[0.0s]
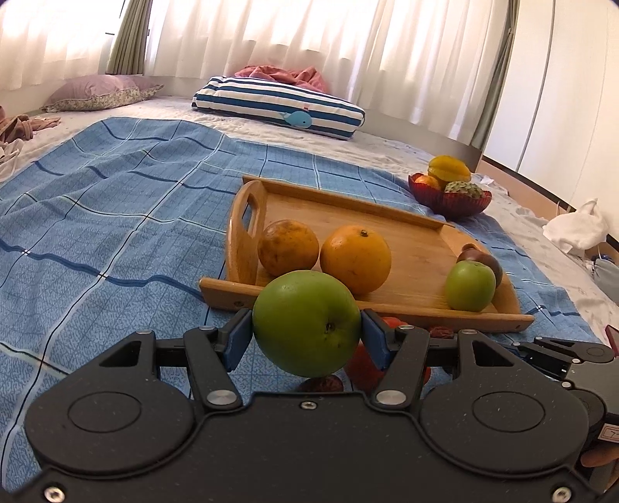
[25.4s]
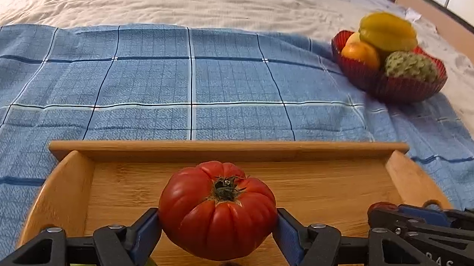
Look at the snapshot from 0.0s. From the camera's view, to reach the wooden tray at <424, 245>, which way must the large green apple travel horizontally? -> right
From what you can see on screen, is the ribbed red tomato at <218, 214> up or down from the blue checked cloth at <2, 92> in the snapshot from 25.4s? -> down
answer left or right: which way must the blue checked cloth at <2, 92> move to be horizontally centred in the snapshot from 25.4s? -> right
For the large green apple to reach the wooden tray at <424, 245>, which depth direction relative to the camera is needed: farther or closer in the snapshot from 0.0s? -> farther
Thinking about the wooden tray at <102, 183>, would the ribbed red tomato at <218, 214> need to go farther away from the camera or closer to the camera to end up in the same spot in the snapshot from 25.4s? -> farther
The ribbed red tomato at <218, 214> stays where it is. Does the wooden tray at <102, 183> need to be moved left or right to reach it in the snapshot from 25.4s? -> right
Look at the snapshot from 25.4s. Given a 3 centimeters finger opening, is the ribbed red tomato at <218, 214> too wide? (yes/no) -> yes
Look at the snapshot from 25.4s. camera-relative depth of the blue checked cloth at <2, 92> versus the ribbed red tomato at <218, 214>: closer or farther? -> farther
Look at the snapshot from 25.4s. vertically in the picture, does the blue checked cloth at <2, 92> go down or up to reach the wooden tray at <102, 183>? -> down
